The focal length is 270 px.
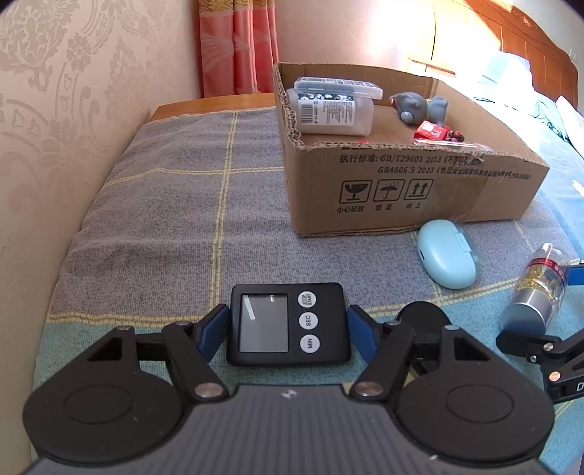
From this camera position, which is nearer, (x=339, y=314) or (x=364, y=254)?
(x=339, y=314)

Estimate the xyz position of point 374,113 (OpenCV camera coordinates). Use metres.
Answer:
(0.118, -0.181, 0.328)

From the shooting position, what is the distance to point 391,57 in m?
1.148

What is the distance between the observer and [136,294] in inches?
6.54

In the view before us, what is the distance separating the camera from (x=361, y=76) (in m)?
0.322

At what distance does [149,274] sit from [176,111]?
303 millimetres

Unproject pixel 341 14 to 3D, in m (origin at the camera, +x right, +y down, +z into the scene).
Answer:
(0.258, -1.129, 0.954)

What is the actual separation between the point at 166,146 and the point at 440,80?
0.398m

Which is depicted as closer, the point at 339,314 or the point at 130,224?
the point at 339,314

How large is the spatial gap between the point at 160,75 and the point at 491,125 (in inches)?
21.46

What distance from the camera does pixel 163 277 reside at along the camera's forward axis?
0.584ft

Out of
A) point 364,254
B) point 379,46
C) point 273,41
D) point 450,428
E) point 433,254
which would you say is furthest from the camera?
point 379,46

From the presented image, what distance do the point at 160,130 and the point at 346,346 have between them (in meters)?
0.337

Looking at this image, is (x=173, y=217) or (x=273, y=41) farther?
(x=273, y=41)

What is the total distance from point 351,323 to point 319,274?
0.052 m

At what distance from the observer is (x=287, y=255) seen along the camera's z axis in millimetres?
193

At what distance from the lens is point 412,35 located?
35.47 inches

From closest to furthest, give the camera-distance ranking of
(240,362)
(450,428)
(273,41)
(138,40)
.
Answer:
(450,428)
(240,362)
(138,40)
(273,41)

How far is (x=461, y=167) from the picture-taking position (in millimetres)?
158

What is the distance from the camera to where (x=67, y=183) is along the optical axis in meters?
0.188

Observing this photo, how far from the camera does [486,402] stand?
4.4 cm

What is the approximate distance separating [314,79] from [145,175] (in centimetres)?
20.1

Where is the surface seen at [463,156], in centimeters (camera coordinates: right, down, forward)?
(12.2, -6.1, 15.3)
